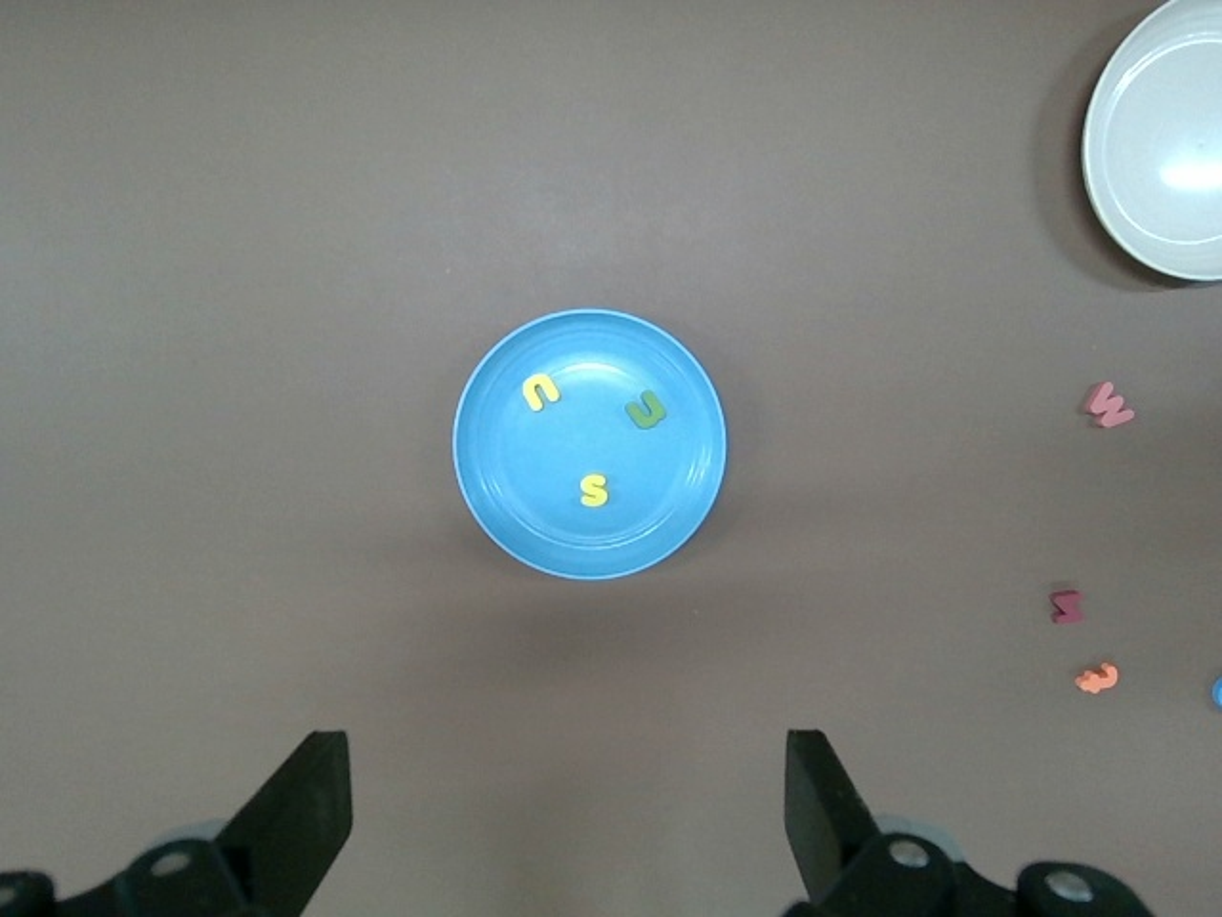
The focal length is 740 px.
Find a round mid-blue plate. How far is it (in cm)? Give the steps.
Position in the image: (587, 421)
Edge pixels: (493, 348), (685, 540)
Apparent span = sqrt((685 - 493)**2 + (540 - 348)**2) = 272 px
Actual span ~ 19.6 cm
Depth = focal length * actual span / apparent span = 740 * 19.6 / 272 = 53.3 cm
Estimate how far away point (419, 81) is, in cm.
51.7
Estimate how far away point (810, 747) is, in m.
0.138
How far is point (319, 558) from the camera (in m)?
0.568
